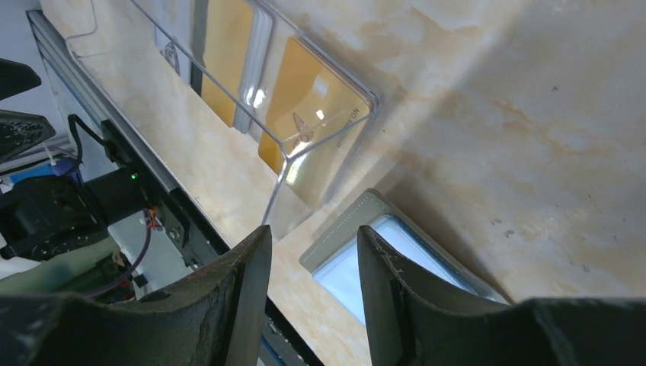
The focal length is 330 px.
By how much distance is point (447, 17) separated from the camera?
11.8 centimetres

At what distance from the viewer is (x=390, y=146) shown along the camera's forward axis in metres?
0.160

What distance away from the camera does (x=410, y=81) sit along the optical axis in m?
0.138

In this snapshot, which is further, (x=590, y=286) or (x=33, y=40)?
(x=33, y=40)

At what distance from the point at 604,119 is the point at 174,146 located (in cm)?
34.3

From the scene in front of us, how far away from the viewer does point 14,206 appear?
34.4 cm

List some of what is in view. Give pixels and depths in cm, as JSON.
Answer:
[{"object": "card holder", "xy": [334, 239], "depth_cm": 18.9}]

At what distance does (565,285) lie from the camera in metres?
0.132

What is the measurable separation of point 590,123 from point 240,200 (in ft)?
0.819

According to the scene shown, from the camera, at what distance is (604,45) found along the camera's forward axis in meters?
0.094

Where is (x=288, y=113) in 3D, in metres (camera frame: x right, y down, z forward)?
(-0.020, -0.041, 0.188)

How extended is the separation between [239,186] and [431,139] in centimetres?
18.5

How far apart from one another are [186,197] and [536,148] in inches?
15.49

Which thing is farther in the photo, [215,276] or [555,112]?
[555,112]

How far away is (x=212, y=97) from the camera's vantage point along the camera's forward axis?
23.5 centimetres

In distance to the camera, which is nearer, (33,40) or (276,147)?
(276,147)

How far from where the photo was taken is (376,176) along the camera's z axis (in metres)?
0.174

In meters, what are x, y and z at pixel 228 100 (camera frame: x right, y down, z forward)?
(-0.065, -0.058, 0.225)
